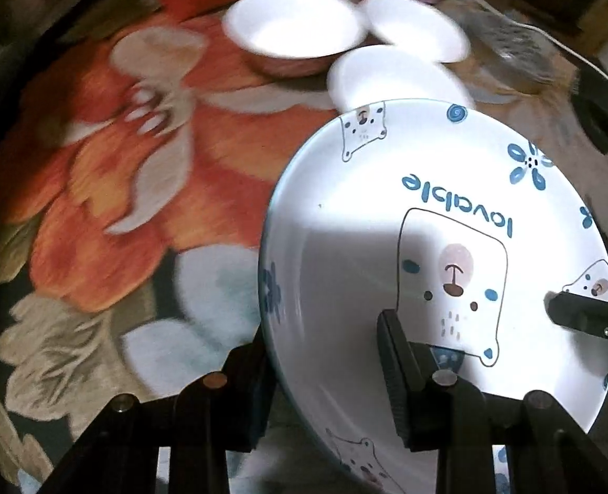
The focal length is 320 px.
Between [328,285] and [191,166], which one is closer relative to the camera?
[328,285]

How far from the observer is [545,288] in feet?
0.464

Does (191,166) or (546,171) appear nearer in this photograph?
(546,171)

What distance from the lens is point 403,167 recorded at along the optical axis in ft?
0.502

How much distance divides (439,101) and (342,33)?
14.5 cm

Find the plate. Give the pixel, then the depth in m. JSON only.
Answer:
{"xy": [389, 229], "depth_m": 0.145}

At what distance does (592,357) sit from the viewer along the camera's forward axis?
0.361ft

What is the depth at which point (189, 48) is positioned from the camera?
10.24 inches

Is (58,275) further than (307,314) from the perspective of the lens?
Yes

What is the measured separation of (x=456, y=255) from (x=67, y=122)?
0.327m

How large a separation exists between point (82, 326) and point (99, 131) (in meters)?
0.159

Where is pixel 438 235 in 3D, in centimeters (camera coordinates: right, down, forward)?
(6.6, -0.5, 14.8)

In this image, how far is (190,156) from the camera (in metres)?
0.226

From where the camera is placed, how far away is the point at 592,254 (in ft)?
0.420

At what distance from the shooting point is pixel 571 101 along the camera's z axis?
32.6cm

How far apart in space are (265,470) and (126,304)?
140 mm

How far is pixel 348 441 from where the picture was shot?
0.313 ft

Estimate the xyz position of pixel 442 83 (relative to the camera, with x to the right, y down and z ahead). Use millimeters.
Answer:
(111, -135, 222)
